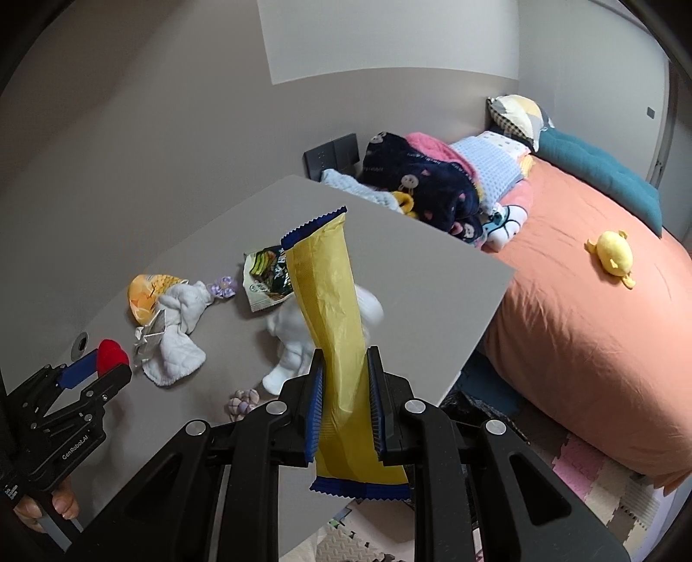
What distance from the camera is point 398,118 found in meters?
0.714

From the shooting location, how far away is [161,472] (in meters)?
0.047

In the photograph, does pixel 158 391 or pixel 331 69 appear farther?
pixel 331 69

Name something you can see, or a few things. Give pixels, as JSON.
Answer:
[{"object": "orange bed", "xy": [584, 311]}]

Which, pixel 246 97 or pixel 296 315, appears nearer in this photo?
pixel 296 315

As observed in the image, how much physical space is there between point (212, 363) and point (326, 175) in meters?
0.510

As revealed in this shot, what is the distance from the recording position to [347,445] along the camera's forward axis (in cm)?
9.7

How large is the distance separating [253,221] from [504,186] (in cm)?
80.1

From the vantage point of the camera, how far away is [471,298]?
0.984 feet

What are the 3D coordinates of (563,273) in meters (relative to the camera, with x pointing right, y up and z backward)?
(0.706, 0.059, -0.648)

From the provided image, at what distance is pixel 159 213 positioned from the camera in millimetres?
386

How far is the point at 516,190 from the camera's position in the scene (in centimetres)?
79.9

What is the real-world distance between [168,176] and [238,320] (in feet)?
1.003

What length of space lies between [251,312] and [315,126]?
18.37 inches

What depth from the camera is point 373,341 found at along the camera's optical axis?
0.916 ft

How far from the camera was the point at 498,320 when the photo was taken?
2.346 ft

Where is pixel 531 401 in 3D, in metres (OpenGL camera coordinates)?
(0.705, -0.418, -0.761)

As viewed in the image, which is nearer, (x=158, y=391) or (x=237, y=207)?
(x=158, y=391)
